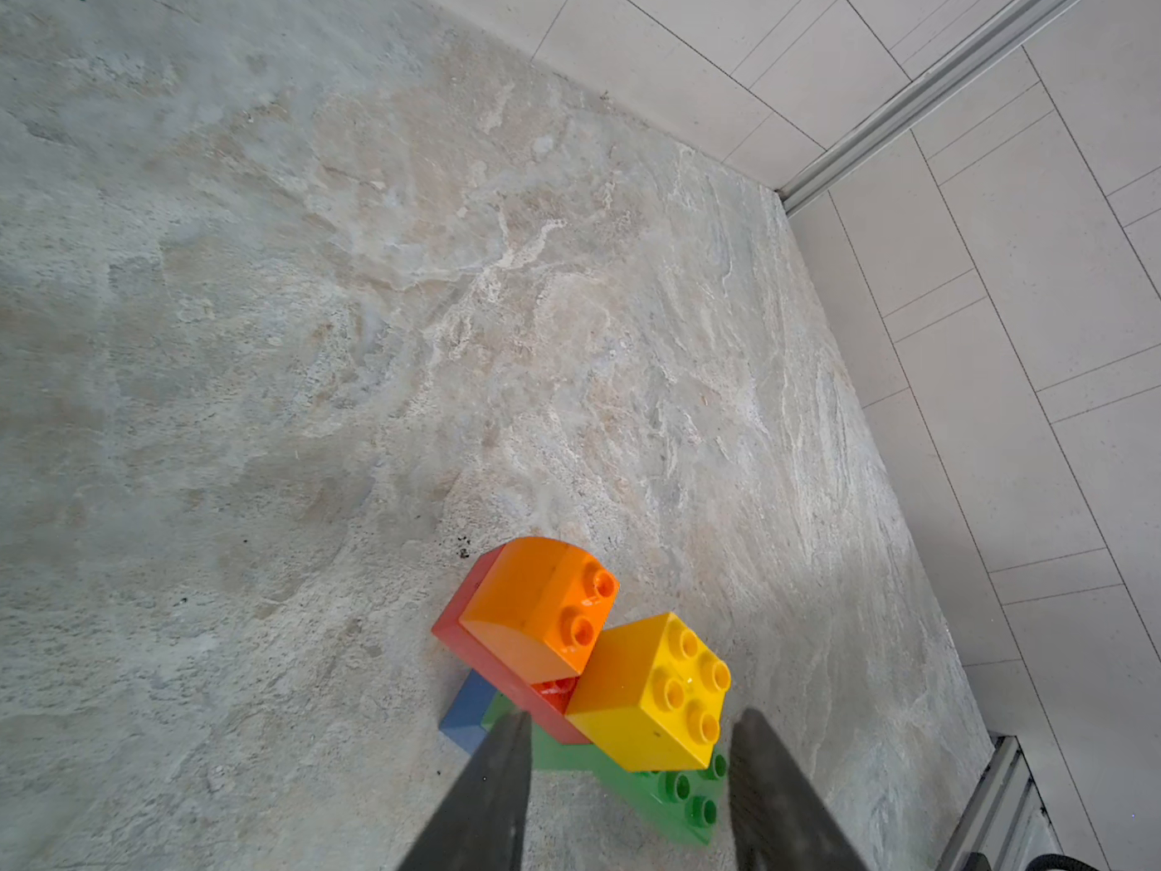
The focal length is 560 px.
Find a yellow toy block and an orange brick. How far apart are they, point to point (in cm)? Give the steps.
Yellow toy block: pixel (651, 685), depth ≈ 16.3 cm
Orange brick: pixel (535, 615), depth ≈ 16.0 cm
Gap across the image ≈ 3.9 cm
Depth gap = 16.3 − 16.0 = 0.3 cm
Total distance = √(gap across the image² + depth gap²) = √(3.9² + 0.3²) = 3.9 cm
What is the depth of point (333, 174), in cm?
30.8
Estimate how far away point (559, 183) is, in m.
0.445
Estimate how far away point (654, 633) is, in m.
0.177
